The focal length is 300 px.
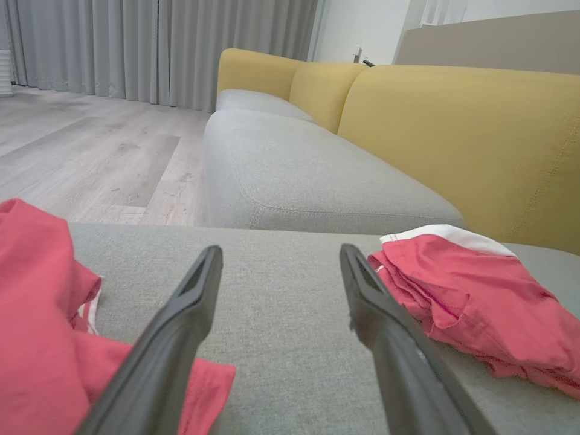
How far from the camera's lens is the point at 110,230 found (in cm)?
30.8

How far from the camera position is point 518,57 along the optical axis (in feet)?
3.33

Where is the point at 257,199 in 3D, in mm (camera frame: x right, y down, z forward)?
(-62, -34, 559)

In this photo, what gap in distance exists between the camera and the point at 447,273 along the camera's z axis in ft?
0.87

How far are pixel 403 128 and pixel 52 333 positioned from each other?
113.0 centimetres

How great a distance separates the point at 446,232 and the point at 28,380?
1.118 ft

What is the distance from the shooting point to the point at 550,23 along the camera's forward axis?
0.92m

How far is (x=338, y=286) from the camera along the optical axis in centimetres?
27.3

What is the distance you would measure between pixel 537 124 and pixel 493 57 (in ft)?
2.19

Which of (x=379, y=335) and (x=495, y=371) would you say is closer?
(x=379, y=335)

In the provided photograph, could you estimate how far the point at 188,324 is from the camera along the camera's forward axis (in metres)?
0.07

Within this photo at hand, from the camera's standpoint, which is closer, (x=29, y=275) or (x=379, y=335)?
(x=379, y=335)

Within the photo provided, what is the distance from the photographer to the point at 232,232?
351mm

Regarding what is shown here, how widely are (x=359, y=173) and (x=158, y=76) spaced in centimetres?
316.1

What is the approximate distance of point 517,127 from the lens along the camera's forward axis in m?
0.67

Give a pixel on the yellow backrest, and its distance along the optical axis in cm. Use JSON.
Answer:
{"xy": [497, 145], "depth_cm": 70.7}

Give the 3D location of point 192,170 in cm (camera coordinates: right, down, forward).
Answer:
(-51.9, -25.2, 156.3)

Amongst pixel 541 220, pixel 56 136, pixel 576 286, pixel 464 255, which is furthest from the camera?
pixel 56 136
